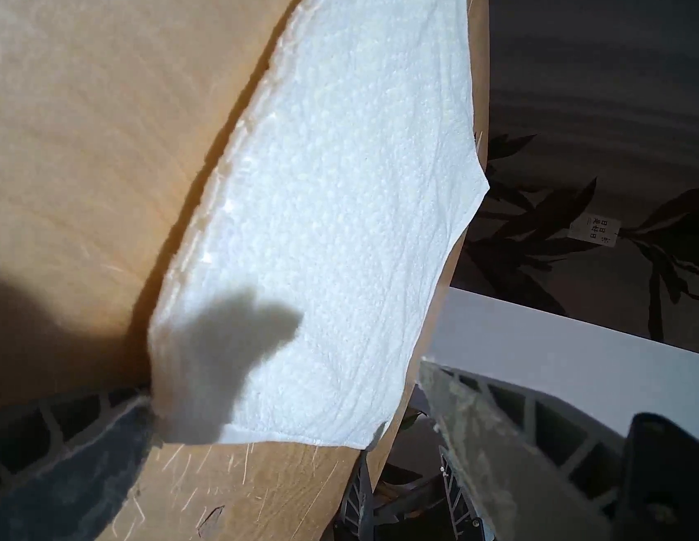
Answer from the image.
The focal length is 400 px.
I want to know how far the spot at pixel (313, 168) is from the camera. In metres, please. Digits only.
0.141
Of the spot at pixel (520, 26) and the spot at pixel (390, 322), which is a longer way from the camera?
spot at pixel (520, 26)
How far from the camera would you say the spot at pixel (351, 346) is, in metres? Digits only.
0.231
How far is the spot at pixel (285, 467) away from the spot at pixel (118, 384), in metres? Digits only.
0.144
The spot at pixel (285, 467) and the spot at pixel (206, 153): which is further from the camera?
spot at pixel (285, 467)
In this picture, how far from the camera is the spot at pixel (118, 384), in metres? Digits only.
0.096
